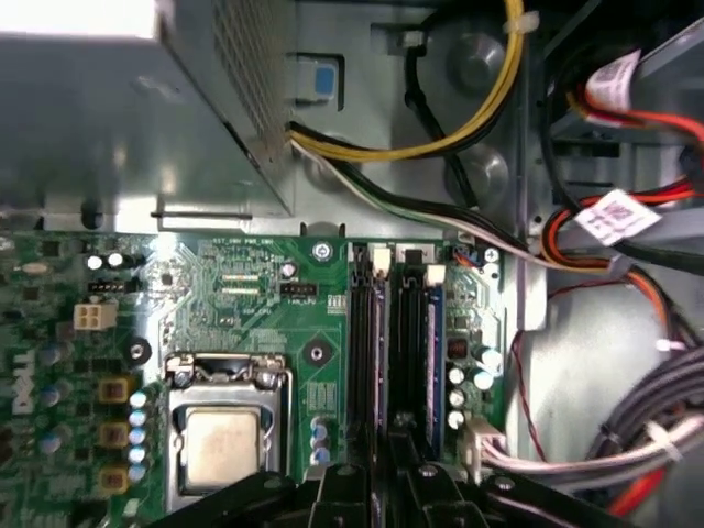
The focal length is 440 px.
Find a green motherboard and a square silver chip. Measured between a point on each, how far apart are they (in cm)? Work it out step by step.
Green motherboard: at (123, 325), depth ≈ 18.2 cm
Square silver chip: at (221, 453), depth ≈ 17.8 cm
Gap across the image ≈ 6.7 cm
Depth gap = 18.2 − 17.8 = 0.4 cm
Distance = √(gap across the image² + depth gap²) = √(6.7² + 0.4²) = 6.7 cm
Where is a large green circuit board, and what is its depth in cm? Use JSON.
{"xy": [209, 294], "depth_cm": 18.4}
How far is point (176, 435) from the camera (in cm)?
17.7
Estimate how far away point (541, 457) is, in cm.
20.2
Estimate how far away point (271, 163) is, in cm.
12.0
